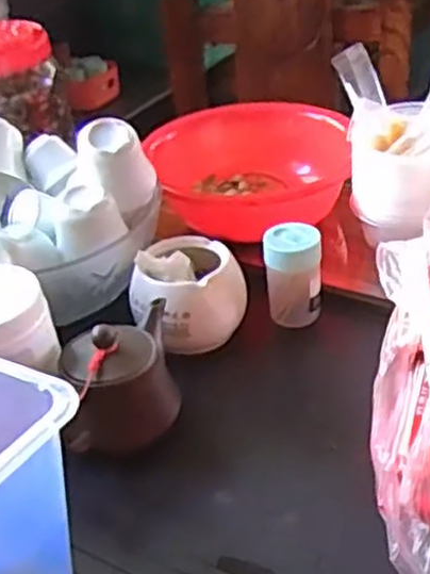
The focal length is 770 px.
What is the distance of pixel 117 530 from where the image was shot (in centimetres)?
52.2

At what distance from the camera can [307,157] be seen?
2.906ft

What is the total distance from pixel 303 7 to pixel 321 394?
0.967 m

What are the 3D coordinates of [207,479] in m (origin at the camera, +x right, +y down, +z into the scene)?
(-0.006, 0.141, 0.550)

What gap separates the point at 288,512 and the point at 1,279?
268mm

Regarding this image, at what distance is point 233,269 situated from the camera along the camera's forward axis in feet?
2.197

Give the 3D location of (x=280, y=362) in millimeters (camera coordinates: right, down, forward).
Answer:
(58, 68, 678)

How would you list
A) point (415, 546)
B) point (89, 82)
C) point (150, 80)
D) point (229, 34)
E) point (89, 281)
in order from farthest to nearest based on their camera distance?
1. point (150, 80)
2. point (89, 82)
3. point (229, 34)
4. point (89, 281)
5. point (415, 546)

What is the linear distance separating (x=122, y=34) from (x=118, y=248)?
1.501 m

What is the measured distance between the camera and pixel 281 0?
4.613 ft

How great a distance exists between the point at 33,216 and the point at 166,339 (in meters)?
0.187

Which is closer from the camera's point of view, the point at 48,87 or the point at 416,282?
the point at 416,282

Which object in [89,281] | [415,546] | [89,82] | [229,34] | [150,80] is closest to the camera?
[415,546]

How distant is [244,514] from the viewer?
0.520m

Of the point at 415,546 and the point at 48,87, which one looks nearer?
the point at 415,546

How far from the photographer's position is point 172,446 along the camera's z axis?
1.886ft

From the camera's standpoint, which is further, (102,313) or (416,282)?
(102,313)

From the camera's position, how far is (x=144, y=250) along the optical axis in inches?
27.19

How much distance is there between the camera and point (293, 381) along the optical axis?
2.150ft

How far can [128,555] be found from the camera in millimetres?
501

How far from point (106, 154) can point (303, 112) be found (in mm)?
264

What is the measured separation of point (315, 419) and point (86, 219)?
0.256m

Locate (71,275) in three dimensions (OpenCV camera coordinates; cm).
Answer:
(-11.7, -0.8, 65.0)
